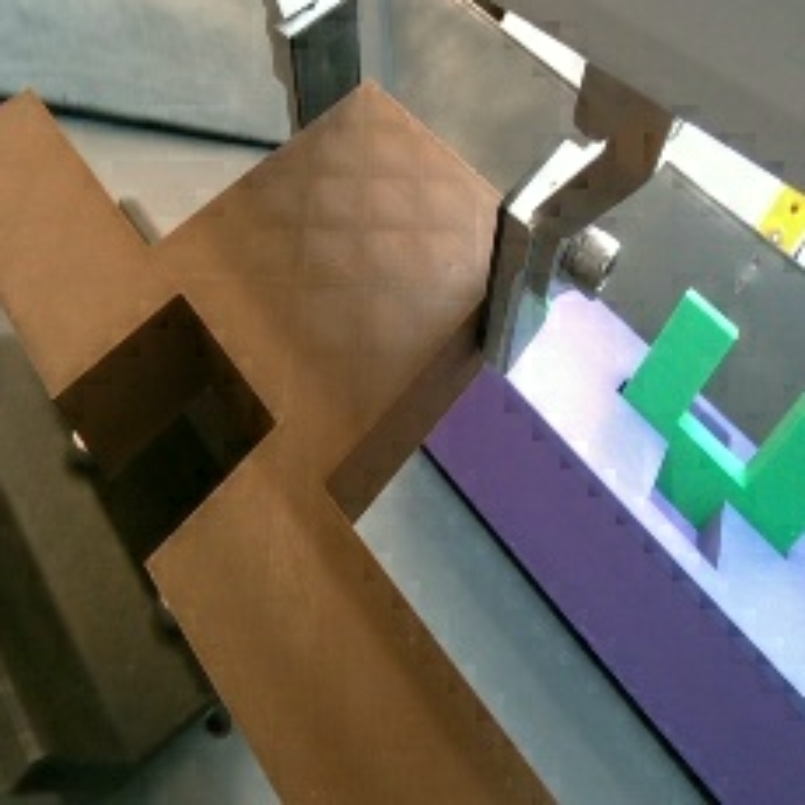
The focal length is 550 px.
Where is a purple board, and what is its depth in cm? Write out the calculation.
Position in the image: (740, 726)
Endpoints: (592, 649), (680, 569)
Size in pixels = sqrt((680 - 592)**2 + (649 - 569)**2) = 119 px
Actual size ~ 4.8 cm
Distance from the camera = focal length * actual size / size in pixels = 550 * 4.8 / 119 = 22.2 cm
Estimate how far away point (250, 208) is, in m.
0.132
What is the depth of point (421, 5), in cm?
59.2
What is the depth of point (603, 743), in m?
0.215
